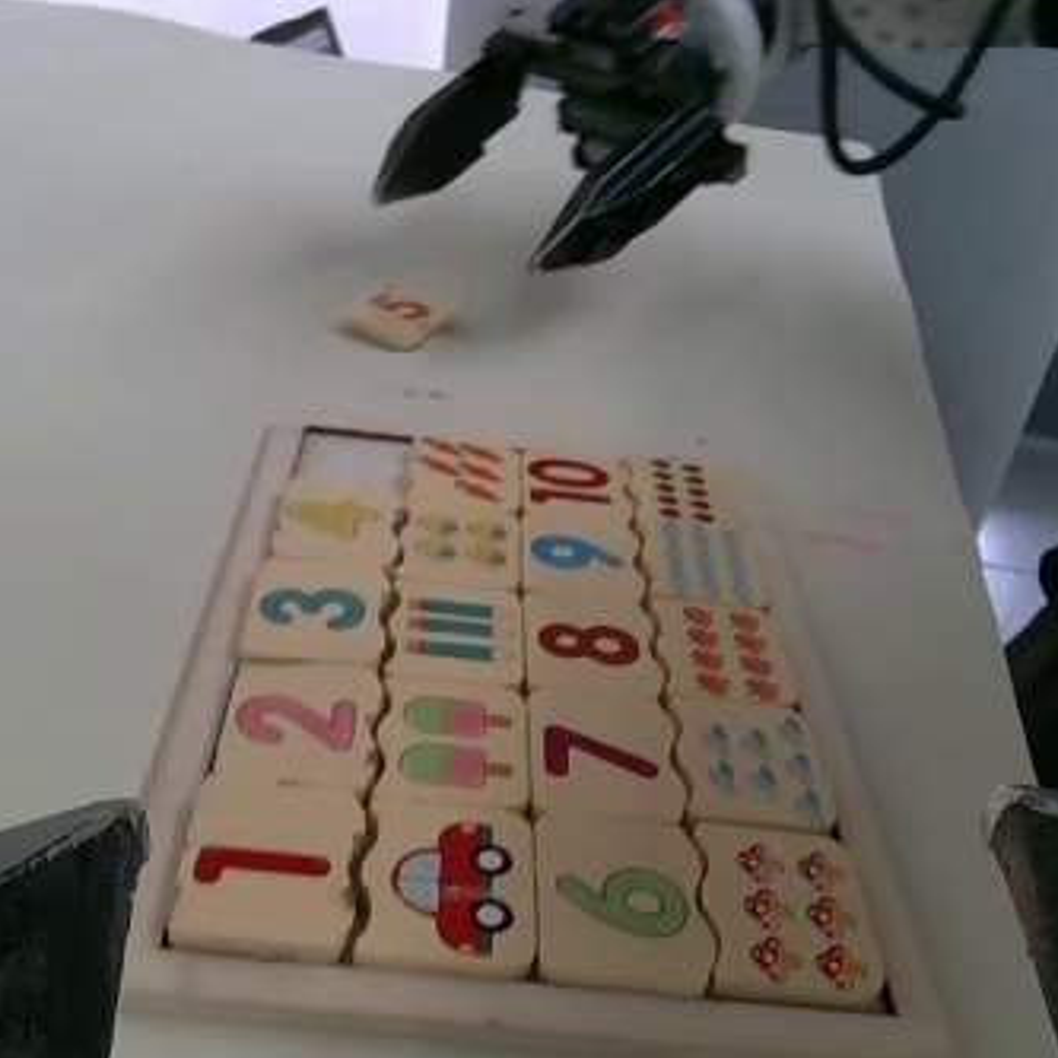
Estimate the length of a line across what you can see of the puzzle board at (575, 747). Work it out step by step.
Real size ~ 13.1 cm
Endpoints: (169, 712), (856, 772)
Size in pixels = sqrt((856 - 169)**2 + (772 - 712)**2) = 690 px
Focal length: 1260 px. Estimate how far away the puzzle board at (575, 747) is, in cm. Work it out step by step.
Depth = focal length * real size / size in pixels = 1260 * 13.1 / 690 = 23.9 cm
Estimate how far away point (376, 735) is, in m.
0.23
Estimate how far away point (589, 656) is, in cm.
25.8
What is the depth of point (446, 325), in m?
0.41
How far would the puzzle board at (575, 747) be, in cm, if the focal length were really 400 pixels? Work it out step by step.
Depth = focal length * real size / size in pixels = 400 * 13.1 / 690 = 7.6 cm
